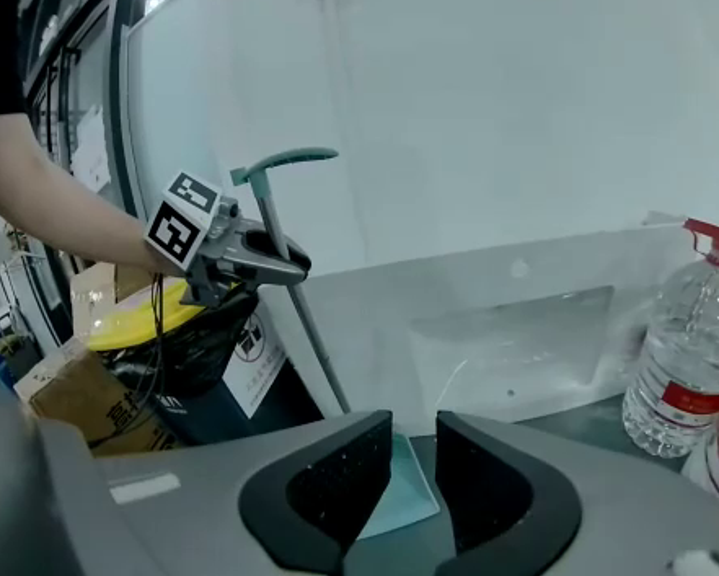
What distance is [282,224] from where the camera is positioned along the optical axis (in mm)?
648

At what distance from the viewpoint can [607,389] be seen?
0.43m

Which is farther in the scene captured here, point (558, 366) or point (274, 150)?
point (274, 150)

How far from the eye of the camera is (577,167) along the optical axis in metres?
0.43

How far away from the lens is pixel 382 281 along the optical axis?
17.06 inches

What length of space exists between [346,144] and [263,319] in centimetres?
46.5

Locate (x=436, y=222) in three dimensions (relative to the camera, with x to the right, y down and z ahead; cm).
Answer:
(18.2, -16.1, 56.9)

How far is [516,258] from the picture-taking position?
36.4 centimetres

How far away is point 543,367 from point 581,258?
0.895ft

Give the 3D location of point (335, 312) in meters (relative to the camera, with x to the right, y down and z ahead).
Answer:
(-0.048, 0.047, 0.482)

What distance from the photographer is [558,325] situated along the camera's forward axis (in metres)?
0.40

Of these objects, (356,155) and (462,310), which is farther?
(356,155)

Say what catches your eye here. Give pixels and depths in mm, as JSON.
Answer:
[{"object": "pan", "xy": [408, 498], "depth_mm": 465}]

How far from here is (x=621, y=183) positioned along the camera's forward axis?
400mm

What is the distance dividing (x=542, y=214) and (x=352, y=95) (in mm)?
542

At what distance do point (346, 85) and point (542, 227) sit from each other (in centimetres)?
59.1

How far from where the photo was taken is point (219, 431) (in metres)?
0.49
